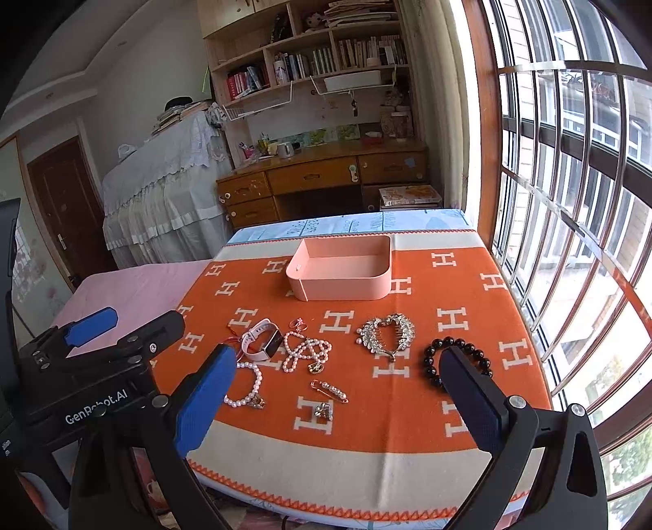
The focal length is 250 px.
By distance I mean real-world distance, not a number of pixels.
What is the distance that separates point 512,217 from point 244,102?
5.381 ft

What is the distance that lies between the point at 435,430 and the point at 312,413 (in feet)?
0.468

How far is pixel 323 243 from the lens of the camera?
1.616ft

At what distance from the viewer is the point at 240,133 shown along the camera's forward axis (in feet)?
4.708

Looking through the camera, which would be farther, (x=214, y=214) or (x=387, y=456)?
(x=214, y=214)

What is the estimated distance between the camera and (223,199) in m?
1.345

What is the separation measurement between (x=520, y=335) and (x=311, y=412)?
0.302 metres

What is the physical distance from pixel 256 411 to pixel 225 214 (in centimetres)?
150.8

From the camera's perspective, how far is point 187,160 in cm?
122.8

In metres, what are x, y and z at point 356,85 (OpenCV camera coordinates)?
(0.106, -1.045, 1.037)

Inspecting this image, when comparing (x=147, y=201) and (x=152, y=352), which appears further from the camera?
(x=147, y=201)

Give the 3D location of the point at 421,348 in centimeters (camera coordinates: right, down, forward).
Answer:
(11.3, 9.0, 30.8)

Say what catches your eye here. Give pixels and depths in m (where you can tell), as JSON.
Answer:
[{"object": "black bead bracelet", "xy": [479, 354]}, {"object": "empty pink box", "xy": [342, 267], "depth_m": 0.476}, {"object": "pearl pin", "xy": [330, 390], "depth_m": 0.282}, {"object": "silver hair comb", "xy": [387, 332], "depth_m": 0.340}]

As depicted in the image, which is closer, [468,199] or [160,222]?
[468,199]

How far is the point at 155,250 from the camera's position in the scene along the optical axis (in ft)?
4.967

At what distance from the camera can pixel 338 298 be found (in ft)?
1.334

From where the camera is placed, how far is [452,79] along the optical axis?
1.587 ft

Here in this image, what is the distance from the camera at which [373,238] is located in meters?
0.465
